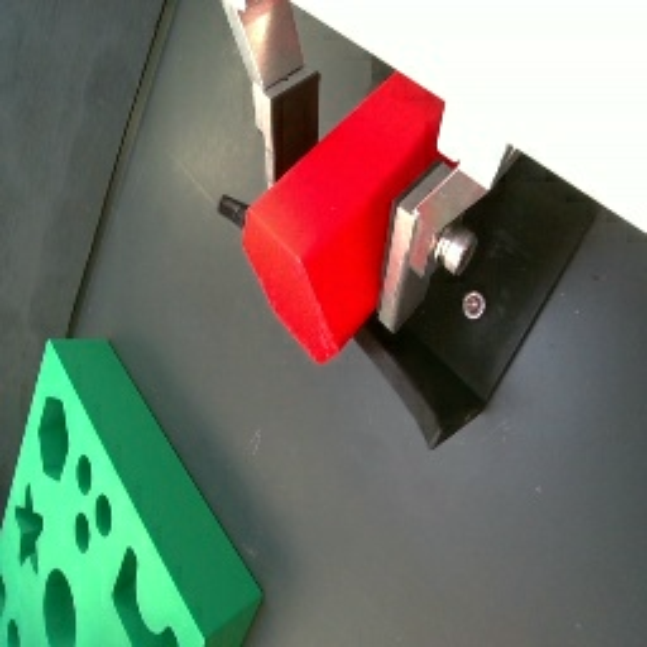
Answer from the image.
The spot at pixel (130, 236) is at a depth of 13.6 inches.
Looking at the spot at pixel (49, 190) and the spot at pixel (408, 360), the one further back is the spot at pixel (49, 190).
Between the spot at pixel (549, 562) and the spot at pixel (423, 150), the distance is 5.5 inches.
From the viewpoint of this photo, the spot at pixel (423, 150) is 5.1 inches away.
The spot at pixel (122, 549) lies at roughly 10.1 inches from the camera.
